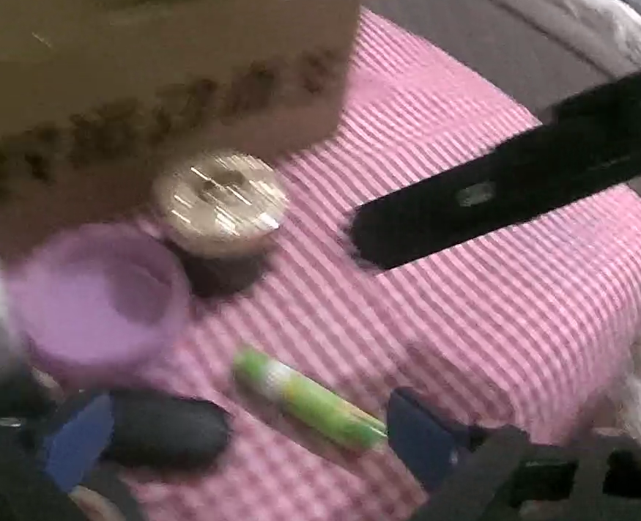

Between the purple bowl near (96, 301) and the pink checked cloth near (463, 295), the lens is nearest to the purple bowl.
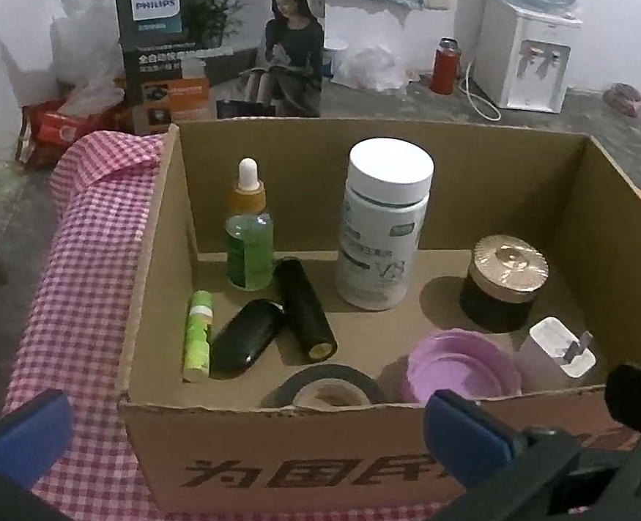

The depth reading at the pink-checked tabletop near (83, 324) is 35.3 centimetres.
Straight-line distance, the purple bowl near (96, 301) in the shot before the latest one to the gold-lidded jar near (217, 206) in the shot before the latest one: 7.2 centimetres.
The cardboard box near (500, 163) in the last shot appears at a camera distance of 39.3 centimetres.
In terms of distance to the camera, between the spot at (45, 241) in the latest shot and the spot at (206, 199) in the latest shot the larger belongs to the spot at (45, 241) in the latest shot.
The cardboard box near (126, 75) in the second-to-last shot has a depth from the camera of 21.7 centimetres.
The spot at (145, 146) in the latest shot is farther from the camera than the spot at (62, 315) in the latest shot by 13.2 centimetres.
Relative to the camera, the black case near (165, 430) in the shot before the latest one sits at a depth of 18.8 centimetres.
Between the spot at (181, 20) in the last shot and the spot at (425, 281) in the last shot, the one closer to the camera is the spot at (425, 281) in the last shot.
